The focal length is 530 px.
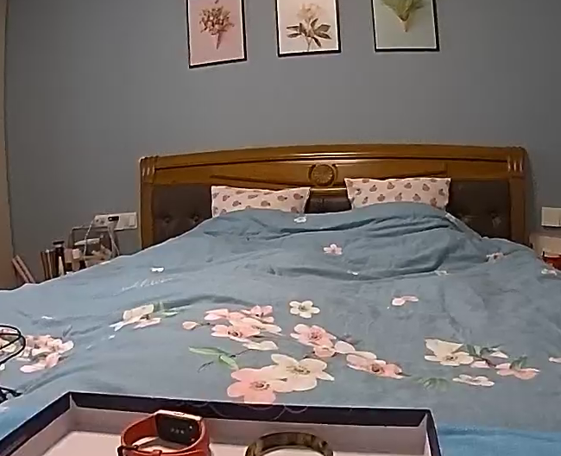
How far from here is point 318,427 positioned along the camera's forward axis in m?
0.372

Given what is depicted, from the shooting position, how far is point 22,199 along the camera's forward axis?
2.854 metres

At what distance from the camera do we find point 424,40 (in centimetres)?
230.5

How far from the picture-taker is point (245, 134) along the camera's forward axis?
252.5cm

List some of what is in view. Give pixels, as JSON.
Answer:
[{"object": "orange watch", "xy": [166, 445]}]

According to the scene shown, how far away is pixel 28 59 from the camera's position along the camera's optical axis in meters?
2.769

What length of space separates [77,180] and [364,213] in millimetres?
1602

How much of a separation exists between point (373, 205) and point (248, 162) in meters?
0.652

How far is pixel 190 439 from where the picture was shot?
0.371m

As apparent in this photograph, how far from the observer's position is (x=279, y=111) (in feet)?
8.150

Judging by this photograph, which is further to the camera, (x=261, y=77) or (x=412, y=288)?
(x=261, y=77)

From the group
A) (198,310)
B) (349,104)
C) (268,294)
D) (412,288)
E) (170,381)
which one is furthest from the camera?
(349,104)

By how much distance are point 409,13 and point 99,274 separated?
178.6 cm

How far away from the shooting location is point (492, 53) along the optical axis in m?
2.239

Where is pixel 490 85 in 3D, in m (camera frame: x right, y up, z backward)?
(0.949, 0.691, -2.255)

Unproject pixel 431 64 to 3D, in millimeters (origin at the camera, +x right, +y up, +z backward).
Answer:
(681, 777, -2309)

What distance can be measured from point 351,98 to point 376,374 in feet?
6.206

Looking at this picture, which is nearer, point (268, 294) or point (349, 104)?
point (268, 294)
